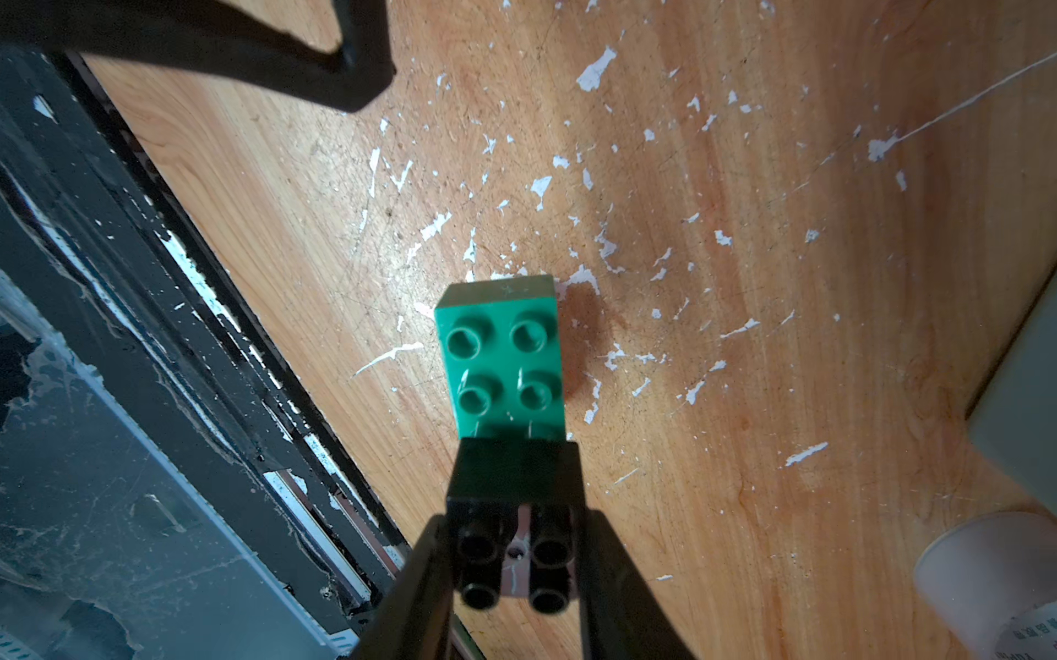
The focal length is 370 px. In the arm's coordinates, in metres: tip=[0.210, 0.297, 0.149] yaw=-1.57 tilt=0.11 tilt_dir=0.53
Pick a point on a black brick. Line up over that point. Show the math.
Black brick: pixel (514, 474)
Spot straight below the gripper: (519, 532)
Error right in the image ≈ -0.001 m
Error up in the image ≈ 0.017 m
Image right, in the arm's axes = (cos(yaw), sin(yaw)) = (cos(-1.57), sin(-1.57)) = (0.001, -1.000)
Image up, in the arm's axes = (-sin(yaw), cos(yaw)) = (1.000, 0.001)
Move = error right · image right + error up · image up = -0.001 · (0.001, -1.000) + 0.017 · (1.000, 0.001) = (0.017, 0.001) m
New position = tip + move = (0.210, 0.297) + (0.017, 0.001) = (0.227, 0.298) m
Distance to move = √(0.017² + 0.001²) = 0.017 m
Lined up to begin with (within 0.02 m)? 0.017 < 0.02, so yes
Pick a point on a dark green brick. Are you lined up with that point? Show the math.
Dark green brick: pixel (502, 355)
Spot straight below the gripper: (519, 532)
Error right in the image ≈ -0.005 m
Error up in the image ≈ 0.040 m
Image right, in the arm's axes = (cos(yaw), sin(yaw)) = (cos(-1.57), sin(-1.57)) = (0.001, -1.000)
Image up, in the arm's axes = (-sin(yaw), cos(yaw)) = (1.000, 0.001)
Move = error right · image right + error up · image up = -0.005 · (0.001, -1.000) + 0.040 · (1.000, 0.001) = (0.040, 0.005) m
New position = tip + move = (0.210, 0.297) + (0.040, 0.005) = (0.250, 0.302) m
Distance to move = √(0.040² + 0.005²) = 0.040 m
Lined up (within 0.02 m)? 0.040 ≥ 0.02, so no
